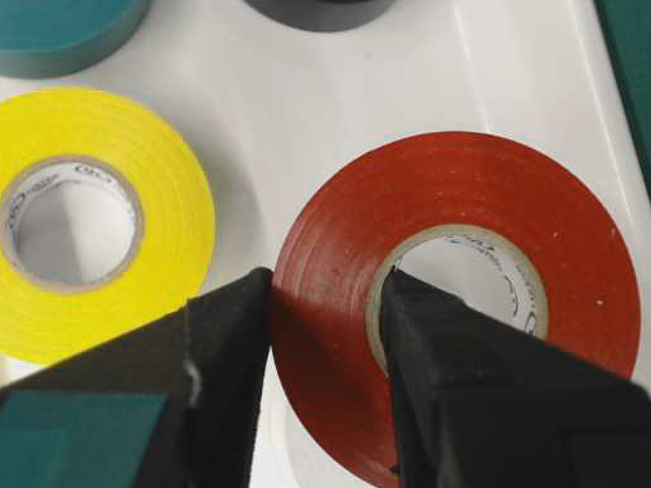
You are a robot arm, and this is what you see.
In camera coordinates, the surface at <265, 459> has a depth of 23.3 centimeters.
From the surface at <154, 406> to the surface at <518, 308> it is 9.2 centimeters.
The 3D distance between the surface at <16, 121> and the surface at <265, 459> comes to 11.5 centimeters.
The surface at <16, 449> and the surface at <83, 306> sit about 13.8 centimeters from each other.
